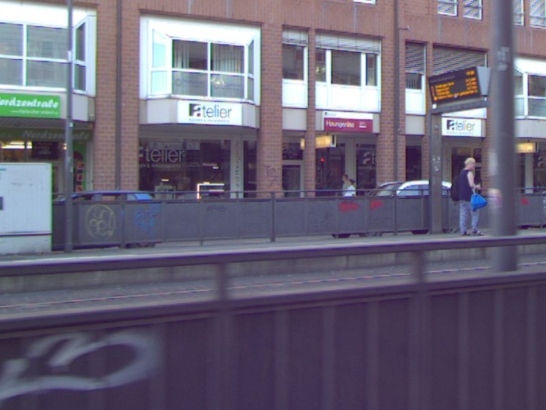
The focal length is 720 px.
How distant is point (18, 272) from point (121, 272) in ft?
4.45

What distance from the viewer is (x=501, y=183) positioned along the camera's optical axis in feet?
8.85

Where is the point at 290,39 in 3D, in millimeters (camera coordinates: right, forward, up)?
(623, 24193, 5395)

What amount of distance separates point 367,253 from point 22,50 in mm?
12501

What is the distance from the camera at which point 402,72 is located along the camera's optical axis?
31824 mm

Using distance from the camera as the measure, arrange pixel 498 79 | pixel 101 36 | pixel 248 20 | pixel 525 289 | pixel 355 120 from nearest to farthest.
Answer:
pixel 498 79 < pixel 525 289 < pixel 101 36 < pixel 248 20 < pixel 355 120

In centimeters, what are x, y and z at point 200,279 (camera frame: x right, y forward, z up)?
(-101, 1053, -101)

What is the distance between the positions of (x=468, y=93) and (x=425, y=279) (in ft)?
18.0

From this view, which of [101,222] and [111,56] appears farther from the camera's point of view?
[111,56]

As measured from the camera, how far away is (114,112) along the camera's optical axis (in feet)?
70.9

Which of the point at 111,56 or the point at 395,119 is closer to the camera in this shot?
the point at 111,56

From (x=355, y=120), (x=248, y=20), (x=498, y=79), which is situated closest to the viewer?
(x=498, y=79)

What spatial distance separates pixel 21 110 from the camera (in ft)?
65.7

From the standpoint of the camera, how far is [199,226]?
13419 mm

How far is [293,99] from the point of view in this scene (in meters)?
24.5

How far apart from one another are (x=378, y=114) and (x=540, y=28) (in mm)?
8877

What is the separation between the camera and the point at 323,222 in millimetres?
14507

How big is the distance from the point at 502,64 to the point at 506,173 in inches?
16.1

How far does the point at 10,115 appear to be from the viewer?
20768 millimetres

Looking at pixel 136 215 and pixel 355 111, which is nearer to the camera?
pixel 136 215

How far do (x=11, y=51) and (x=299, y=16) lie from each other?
9.19m

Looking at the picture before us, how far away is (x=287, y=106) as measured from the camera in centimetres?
2434

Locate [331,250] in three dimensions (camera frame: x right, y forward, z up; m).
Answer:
(0.99, 12.01, -0.72)
